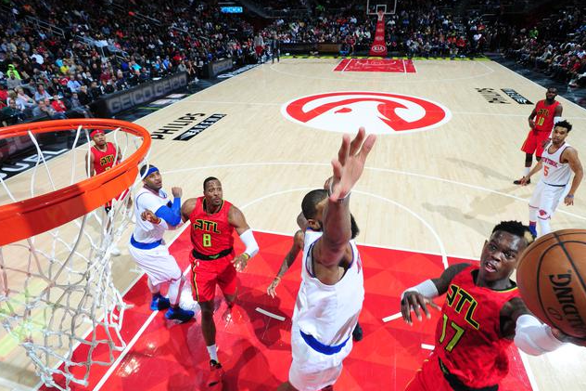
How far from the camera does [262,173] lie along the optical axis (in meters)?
7.42

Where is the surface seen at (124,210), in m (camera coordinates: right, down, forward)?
(-1.44, 0.13, 3.05)

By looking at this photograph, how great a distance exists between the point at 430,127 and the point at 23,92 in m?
11.6

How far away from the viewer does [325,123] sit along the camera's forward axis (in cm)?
1030

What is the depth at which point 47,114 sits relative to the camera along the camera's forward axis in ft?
30.2

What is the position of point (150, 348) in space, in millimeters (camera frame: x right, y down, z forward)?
(-1411, 1515, 3507)

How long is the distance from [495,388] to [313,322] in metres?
1.06

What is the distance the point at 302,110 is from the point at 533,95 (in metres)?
8.50

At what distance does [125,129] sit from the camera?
316 centimetres

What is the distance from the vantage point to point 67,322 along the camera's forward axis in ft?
12.7

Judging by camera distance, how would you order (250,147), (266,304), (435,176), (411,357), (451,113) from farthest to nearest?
(451,113) > (250,147) > (435,176) > (266,304) > (411,357)

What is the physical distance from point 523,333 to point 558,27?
2593 centimetres

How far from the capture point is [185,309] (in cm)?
390

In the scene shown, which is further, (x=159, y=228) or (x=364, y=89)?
(x=364, y=89)

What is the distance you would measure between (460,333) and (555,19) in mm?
29062

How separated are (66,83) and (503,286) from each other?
13.3m

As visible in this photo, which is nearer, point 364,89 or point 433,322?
point 433,322

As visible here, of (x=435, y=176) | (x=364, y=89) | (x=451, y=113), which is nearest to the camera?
(x=435, y=176)

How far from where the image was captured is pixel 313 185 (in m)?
6.85

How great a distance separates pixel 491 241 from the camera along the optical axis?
6.76 feet

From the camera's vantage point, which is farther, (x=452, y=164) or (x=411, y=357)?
(x=452, y=164)

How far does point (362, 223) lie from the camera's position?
565 cm

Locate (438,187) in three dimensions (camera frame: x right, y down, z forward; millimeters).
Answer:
(2694, -153, 6778)
